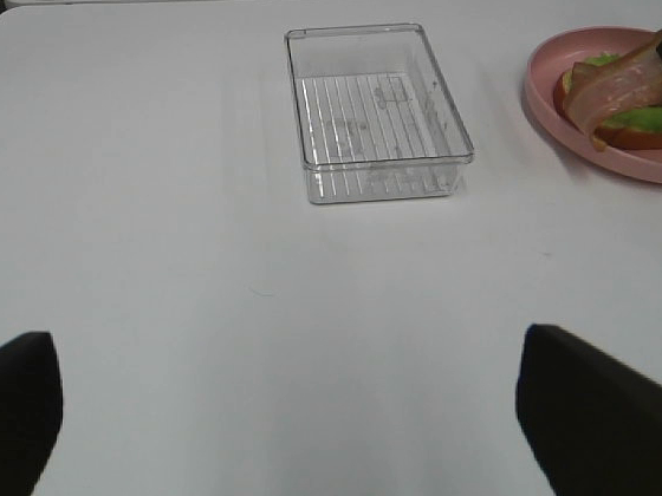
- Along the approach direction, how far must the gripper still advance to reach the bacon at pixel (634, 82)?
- About 0.351 m
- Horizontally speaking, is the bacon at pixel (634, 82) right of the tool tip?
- Yes
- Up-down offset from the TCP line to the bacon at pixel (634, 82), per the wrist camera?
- 0.009 m up
